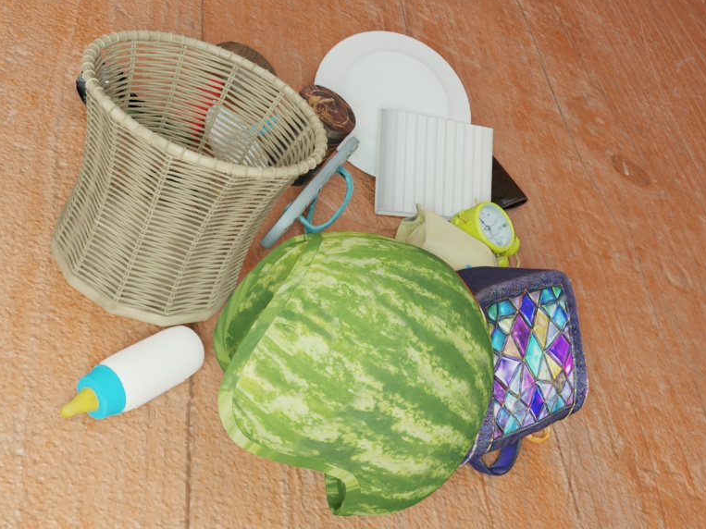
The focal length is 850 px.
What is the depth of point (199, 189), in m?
0.951
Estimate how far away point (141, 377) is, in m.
0.724
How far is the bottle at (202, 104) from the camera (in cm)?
105.6
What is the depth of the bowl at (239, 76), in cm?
114.1
